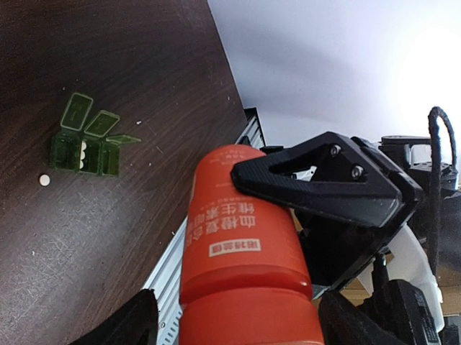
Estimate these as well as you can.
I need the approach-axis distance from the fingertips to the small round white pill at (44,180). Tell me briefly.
0.113 metres more.
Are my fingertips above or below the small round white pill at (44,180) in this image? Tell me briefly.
The fingertips appear below the small round white pill at (44,180) in the image.
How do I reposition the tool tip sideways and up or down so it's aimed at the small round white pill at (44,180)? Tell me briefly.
The move is 0.200 metres to the left and 0.006 metres up.
